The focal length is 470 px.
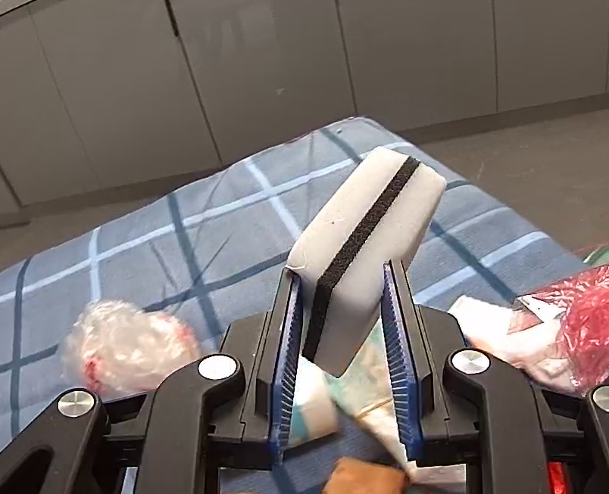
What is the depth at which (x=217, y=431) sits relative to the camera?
7.0 centimetres

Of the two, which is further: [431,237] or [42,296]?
[42,296]

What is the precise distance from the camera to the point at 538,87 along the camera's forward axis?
1221mm

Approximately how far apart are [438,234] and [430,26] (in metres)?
0.923

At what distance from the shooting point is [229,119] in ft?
4.216

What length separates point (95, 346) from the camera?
1.027 feet

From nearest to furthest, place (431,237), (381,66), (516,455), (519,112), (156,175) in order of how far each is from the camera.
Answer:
(516,455) → (431,237) → (381,66) → (519,112) → (156,175)

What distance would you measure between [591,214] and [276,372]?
1.161 m

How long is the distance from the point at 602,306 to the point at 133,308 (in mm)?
306

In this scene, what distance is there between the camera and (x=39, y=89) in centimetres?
119.8

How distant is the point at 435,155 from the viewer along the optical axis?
131.5cm

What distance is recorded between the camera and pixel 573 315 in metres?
0.144

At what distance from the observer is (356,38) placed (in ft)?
3.706

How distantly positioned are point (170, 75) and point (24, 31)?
48.2 cm

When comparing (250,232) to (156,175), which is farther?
(156,175)

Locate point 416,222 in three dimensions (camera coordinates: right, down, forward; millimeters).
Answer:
(32, -7, 131)

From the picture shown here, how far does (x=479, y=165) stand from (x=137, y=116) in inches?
39.32

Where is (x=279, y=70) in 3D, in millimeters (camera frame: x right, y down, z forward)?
(-72, -468, 1188)

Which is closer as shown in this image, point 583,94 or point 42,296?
point 42,296

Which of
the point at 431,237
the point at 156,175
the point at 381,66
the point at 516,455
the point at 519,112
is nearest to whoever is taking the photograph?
the point at 516,455

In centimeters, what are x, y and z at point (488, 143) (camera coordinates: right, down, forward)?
(55.1, -29.9, 130.3)

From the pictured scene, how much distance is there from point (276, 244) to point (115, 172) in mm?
1145

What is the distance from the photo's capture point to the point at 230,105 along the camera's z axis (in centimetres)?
125.6
